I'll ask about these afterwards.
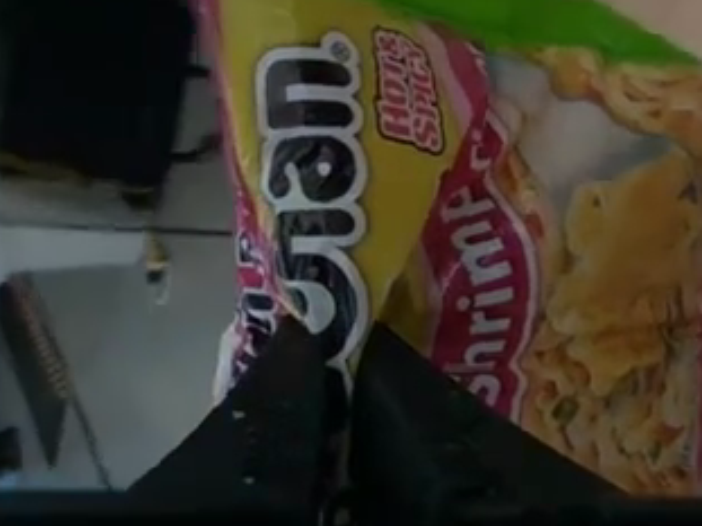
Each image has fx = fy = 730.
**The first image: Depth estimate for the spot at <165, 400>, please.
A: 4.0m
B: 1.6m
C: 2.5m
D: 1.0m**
C

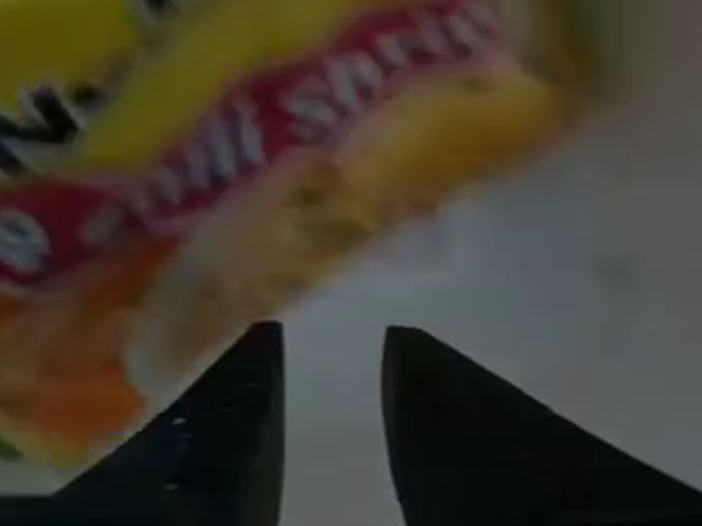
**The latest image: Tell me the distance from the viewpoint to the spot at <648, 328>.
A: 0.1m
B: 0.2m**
B

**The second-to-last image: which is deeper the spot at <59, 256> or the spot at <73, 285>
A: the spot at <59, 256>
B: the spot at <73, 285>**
B

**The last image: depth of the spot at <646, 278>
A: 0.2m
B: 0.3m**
A

